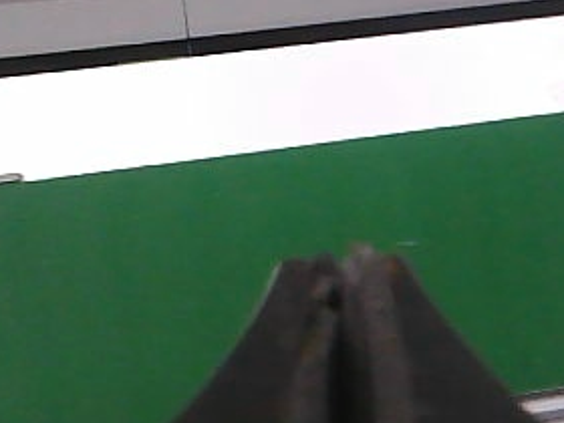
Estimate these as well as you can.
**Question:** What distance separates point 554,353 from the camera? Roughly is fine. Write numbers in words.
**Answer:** thirty-five centimetres

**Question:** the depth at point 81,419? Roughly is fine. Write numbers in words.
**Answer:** thirty-four centimetres

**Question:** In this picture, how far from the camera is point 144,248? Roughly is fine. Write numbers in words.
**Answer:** forty centimetres

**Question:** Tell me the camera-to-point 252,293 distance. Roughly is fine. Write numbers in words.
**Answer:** thirty-eight centimetres

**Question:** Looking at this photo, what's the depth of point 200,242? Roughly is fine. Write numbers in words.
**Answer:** forty centimetres

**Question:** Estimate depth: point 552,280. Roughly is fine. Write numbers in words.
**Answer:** thirty-seven centimetres

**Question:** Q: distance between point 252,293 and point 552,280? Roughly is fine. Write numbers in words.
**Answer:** eleven centimetres

